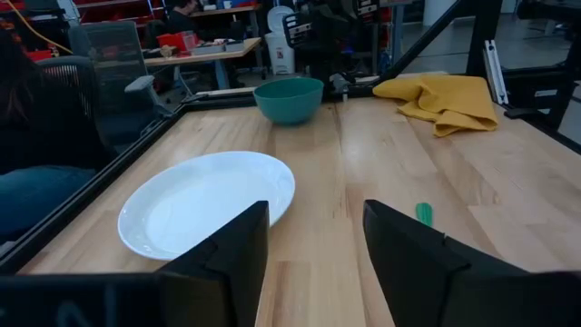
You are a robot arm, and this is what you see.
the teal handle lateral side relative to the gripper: Right.
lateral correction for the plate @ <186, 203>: Left.
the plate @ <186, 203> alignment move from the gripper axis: 16.1 cm to the left, then 13.4 cm down.
